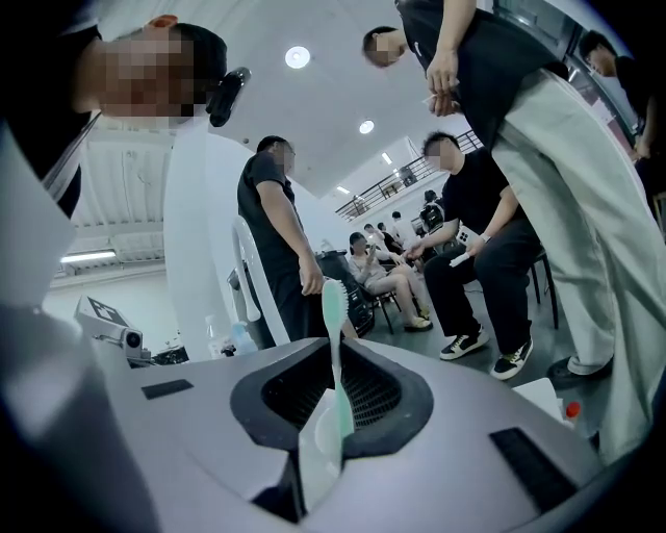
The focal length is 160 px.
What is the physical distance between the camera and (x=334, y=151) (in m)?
5.207

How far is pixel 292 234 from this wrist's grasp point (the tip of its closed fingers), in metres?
0.463

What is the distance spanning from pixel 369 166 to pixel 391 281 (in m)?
6.327

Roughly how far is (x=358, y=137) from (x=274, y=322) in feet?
21.420

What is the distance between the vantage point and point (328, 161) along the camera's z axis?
5676mm

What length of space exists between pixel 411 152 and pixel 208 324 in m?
7.191

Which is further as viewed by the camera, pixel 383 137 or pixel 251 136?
pixel 383 137

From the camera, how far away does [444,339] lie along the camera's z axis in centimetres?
90.5

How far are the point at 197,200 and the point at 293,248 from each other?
0.731 metres

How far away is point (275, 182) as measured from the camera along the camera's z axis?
0.561 m

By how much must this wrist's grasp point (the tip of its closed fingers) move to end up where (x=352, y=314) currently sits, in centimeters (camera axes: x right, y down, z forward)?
(20.8, 53.3, 158.3)

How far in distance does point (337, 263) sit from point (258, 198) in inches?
52.30

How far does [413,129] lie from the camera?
445.1cm

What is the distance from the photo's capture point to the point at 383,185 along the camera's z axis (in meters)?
5.660

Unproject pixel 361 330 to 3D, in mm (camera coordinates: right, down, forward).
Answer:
(305, 759, 1649)

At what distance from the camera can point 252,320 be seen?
31.1 centimetres

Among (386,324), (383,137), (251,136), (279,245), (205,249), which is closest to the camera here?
(279,245)

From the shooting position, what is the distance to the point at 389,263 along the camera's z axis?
1.769m

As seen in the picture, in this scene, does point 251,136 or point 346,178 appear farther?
point 346,178

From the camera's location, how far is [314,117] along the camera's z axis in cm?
370.2

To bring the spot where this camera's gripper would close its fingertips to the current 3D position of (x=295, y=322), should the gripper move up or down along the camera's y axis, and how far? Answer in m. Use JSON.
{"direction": "down", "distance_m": 0.176}

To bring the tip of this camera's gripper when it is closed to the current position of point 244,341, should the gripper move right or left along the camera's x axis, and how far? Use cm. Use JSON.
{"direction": "left", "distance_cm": 13.2}

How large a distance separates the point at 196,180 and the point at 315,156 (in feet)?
19.000

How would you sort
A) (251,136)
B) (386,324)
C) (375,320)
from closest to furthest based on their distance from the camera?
(386,324)
(375,320)
(251,136)

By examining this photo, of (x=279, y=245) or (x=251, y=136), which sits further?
(x=251, y=136)

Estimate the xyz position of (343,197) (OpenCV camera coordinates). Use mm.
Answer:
(438, -2935, 6739)

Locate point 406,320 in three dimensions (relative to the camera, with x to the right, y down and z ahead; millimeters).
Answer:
(649, 519, 1290)
